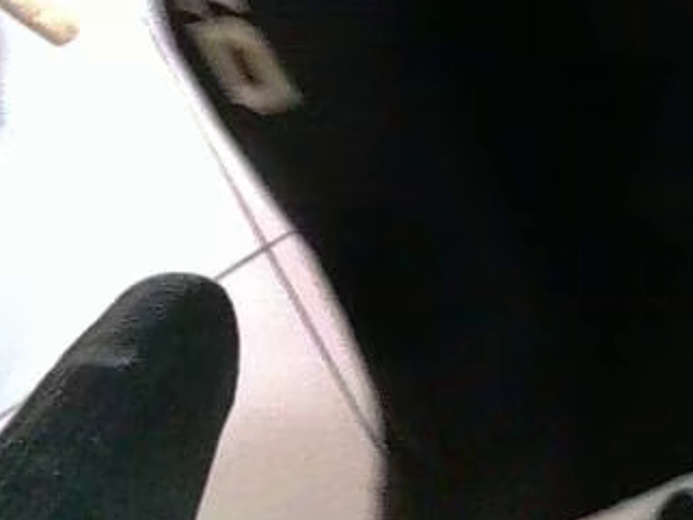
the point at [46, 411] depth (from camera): 2.9 inches.
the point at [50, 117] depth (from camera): 34.5 inches.
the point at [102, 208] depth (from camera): 33.2 inches.
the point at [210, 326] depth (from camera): 3.7 inches.
